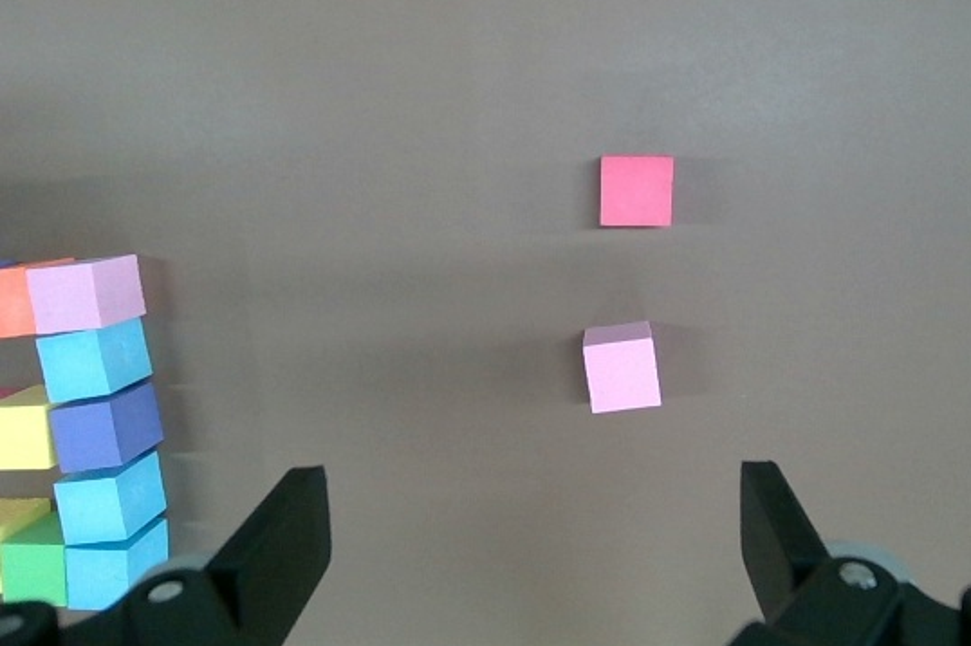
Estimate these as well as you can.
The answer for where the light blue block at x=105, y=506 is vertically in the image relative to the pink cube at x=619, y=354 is down.
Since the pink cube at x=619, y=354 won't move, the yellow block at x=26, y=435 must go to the right in the image to meet it.
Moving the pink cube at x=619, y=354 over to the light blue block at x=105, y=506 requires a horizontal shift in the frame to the left.
